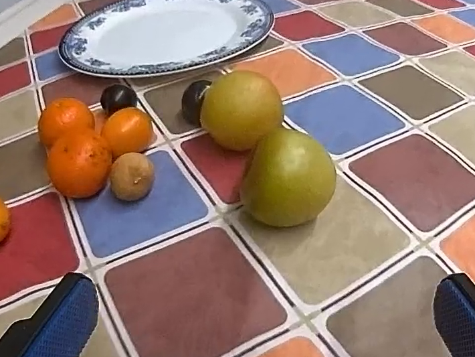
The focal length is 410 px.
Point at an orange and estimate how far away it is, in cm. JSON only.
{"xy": [79, 159], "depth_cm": 21.1}
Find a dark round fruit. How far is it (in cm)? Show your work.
Position in the image: (191, 96)
Opposite edges: (187, 121), (199, 80)
Span in the image = sqrt((199 - 187)^2 + (121 - 80)^2) = 43 px
Real span: about 2.9 cm
Distance from the camera = focal length * real span / span in the image = 410 * 2.9 / 43 = 27.7 cm
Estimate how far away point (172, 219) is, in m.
0.217
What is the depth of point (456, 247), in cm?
19.9
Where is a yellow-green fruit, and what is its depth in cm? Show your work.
Position in the image: (287, 187)
Opposite edges: (273, 225), (307, 134)
Span in the image = sqrt((307 - 273)^2 + (225 - 134)^2) = 97 px
Real span: about 4.6 cm
Distance from the camera = focal length * real span / span in the image = 410 * 4.6 / 97 = 19.4 cm
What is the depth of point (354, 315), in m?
0.173
